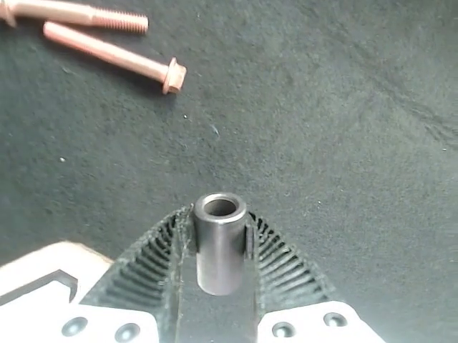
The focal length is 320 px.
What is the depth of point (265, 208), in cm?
22.2
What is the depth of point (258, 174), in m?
0.220
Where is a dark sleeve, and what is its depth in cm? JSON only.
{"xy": [217, 250], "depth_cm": 11.9}
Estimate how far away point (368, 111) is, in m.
0.246
